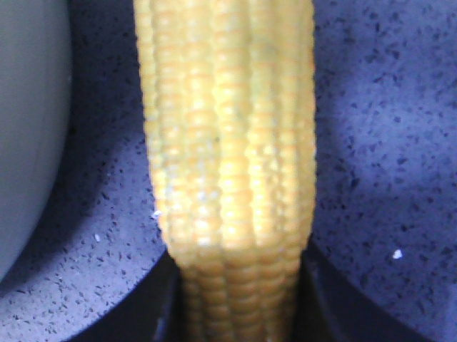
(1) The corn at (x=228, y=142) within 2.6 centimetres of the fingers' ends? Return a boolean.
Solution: False
